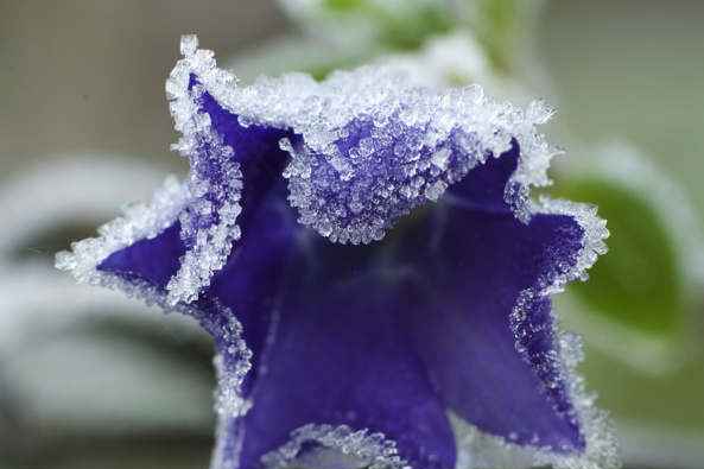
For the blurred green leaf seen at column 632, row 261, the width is 0.4 in.
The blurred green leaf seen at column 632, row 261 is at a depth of 4.8 in.
